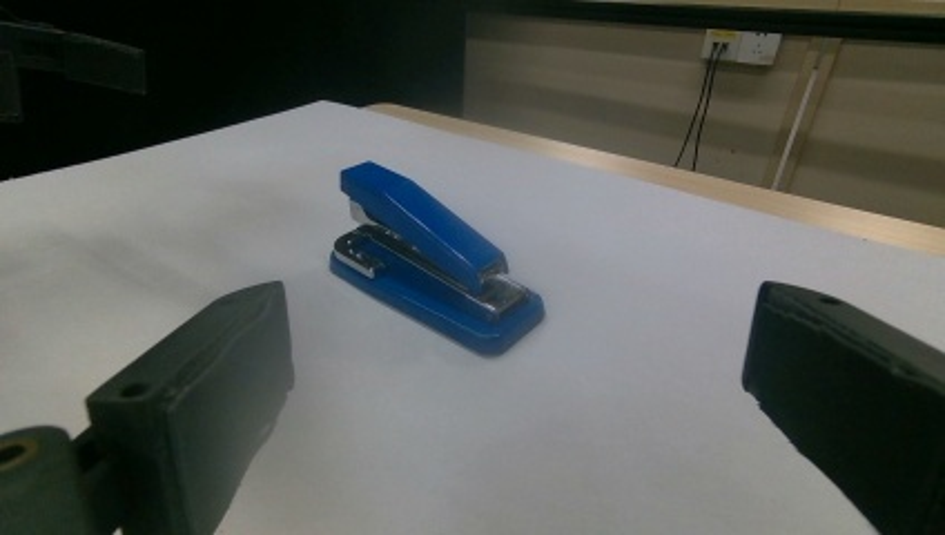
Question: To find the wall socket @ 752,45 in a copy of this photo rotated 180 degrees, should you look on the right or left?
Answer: Left.

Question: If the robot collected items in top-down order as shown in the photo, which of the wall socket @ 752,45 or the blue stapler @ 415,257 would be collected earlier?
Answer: The wall socket.

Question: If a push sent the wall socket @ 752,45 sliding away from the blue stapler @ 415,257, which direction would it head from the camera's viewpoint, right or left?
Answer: Right.

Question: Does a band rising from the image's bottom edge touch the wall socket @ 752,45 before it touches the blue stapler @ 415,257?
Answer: No.

